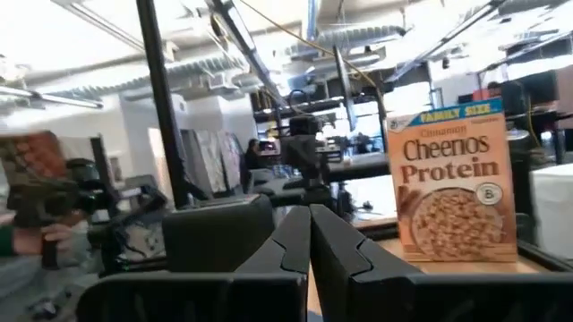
farther one between the spot at pixel column 212, row 121 and the spot at pixel column 323, row 273 ... The spot at pixel column 212, row 121
range to the spot at pixel column 341, row 143 ... 2.0 ft
farther item, the spot at pixel column 380, row 50 vs the spot at pixel column 355, row 249 ... The spot at pixel column 380, row 50
the spot at pixel column 555, row 179 depth value ... 6.8 ft
depth of the spot at pixel column 201, row 160 ... 19.7 ft
est. distance the spot at pixel column 201, row 160 to the spot at pixel column 323, row 273 ... 20.2 ft
